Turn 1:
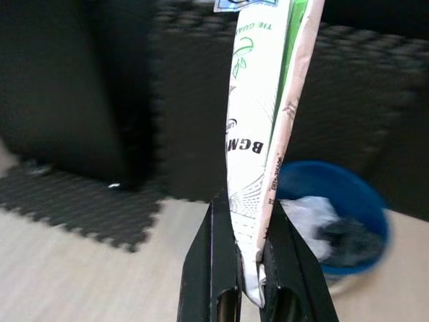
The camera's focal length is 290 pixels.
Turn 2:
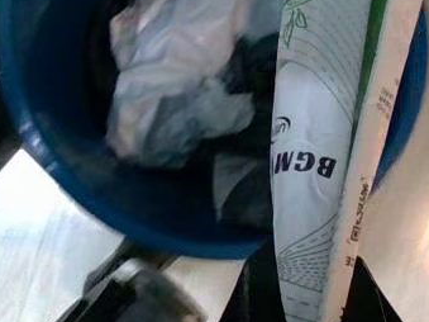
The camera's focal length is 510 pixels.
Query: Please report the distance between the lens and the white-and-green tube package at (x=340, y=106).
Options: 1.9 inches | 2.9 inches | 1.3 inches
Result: 2.9 inches
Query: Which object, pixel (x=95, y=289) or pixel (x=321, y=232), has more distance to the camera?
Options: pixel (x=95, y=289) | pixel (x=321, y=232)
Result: pixel (x=95, y=289)
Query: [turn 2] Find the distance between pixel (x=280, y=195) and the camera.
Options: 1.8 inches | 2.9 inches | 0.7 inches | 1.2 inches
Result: 2.9 inches
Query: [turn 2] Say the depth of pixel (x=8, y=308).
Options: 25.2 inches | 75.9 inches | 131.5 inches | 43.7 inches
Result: 25.2 inches
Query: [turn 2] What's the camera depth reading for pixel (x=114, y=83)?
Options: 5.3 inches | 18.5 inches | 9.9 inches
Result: 18.5 inches
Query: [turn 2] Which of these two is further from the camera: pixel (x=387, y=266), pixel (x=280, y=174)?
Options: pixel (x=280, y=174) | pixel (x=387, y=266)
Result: pixel (x=387, y=266)
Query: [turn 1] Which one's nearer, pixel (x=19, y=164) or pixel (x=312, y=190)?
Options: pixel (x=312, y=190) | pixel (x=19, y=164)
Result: pixel (x=312, y=190)
